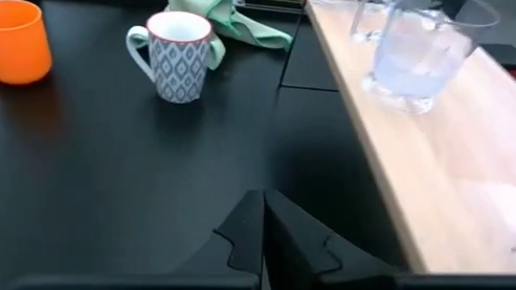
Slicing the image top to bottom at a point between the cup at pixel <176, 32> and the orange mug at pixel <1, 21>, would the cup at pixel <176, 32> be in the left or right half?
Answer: right
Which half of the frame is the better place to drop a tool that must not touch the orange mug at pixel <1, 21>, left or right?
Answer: right
